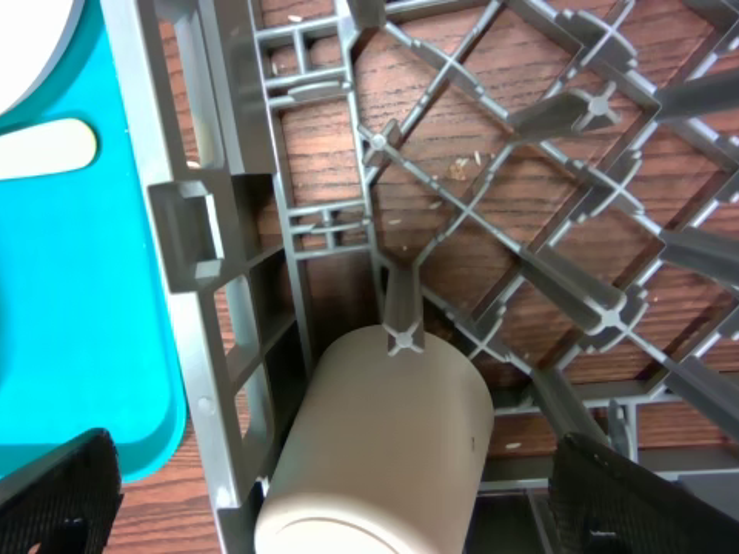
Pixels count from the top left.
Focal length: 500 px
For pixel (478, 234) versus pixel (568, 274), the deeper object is pixel (478, 234).
